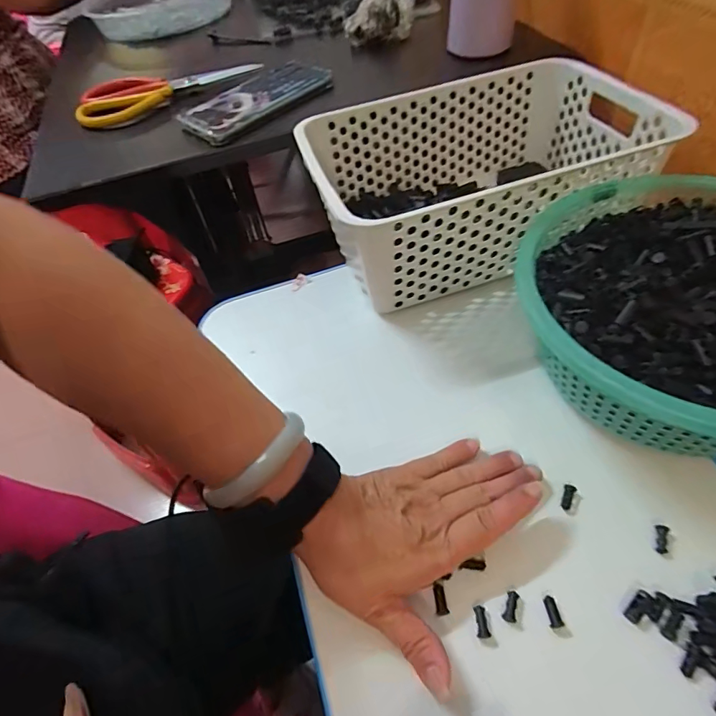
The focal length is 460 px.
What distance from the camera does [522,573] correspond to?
0.284 m

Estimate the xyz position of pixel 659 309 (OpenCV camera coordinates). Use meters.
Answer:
(0.191, -0.031, 0.287)

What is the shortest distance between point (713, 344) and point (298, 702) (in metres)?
0.747

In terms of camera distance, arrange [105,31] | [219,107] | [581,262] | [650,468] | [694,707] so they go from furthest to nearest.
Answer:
[105,31] → [219,107] → [581,262] → [650,468] → [694,707]

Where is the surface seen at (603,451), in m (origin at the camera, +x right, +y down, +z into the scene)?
(0.174, 0.066, 0.320)

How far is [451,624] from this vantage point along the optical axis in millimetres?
269

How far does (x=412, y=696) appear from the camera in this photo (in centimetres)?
25.4

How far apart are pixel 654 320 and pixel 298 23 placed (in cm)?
64.5

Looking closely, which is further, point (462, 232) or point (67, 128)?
point (67, 128)

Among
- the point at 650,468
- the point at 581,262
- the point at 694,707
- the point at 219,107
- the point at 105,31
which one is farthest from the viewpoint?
the point at 105,31

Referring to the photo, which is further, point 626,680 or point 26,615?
point 26,615

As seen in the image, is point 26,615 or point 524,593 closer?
point 524,593

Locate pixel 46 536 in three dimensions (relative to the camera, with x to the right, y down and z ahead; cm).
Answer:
(-31.3, 18.0, 45.9)

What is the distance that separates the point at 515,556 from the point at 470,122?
45.5 centimetres

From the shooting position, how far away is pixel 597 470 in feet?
1.034

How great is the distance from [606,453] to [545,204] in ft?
0.666

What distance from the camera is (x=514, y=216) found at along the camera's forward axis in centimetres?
37.7

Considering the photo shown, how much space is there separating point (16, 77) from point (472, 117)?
87.7 cm

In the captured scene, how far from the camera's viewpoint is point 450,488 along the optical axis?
301 mm

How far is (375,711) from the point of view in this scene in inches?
9.94

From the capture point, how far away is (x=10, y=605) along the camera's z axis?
0.338 metres

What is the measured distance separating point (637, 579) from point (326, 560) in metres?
0.189

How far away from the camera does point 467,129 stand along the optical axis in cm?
52.1
